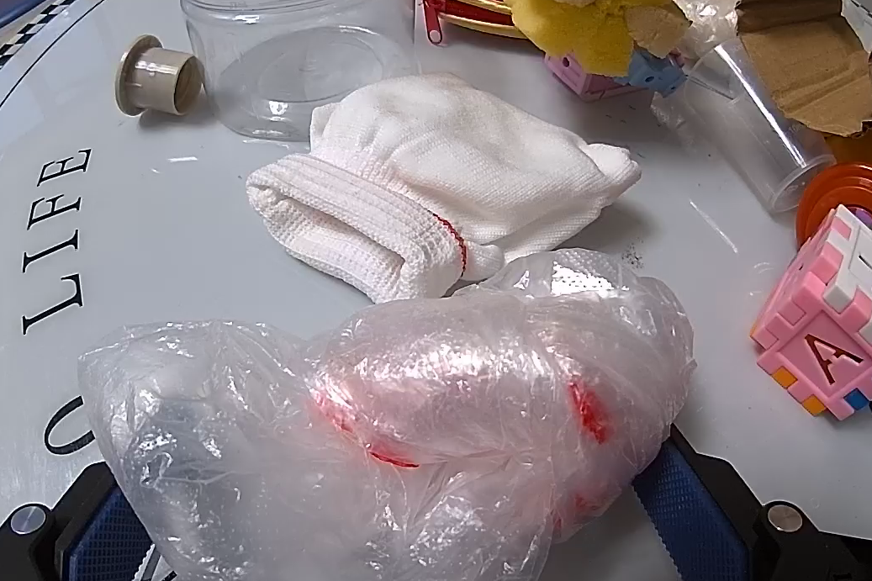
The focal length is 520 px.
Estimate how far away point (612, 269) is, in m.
0.095
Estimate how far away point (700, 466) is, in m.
0.081
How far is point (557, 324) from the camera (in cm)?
8.3
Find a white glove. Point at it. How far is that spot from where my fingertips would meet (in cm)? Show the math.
Where the fingertips would meet: pixel (410, 413), depth ≈ 13.1 cm
White glove: pixel (423, 182), depth ≈ 12.3 cm
Forward = object depth - fingertip depth = 12.3 - 13.1 = -0.8 cm
Right of the fingertips ≈ 0.3 cm
Down from the fingertips ≈ -5.8 cm
Total distance = √(forward² + right² + down²) = √((-0.8)² + 0.3² + (-5.8)²) = 5.9 cm
